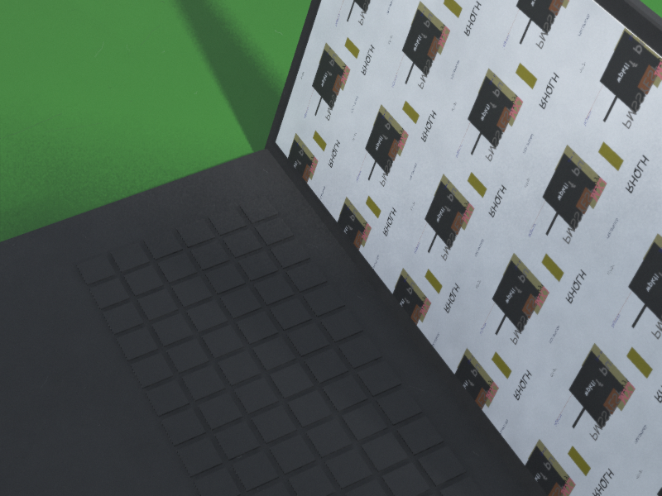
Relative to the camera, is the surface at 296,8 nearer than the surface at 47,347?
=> no
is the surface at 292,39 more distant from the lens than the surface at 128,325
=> yes
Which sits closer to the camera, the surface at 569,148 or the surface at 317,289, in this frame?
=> the surface at 569,148
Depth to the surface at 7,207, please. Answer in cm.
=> 68.3 cm
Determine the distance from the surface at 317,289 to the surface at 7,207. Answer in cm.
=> 19.2 cm
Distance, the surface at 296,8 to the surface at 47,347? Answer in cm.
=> 32.8 cm
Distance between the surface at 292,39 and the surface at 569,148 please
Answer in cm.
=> 33.6 cm
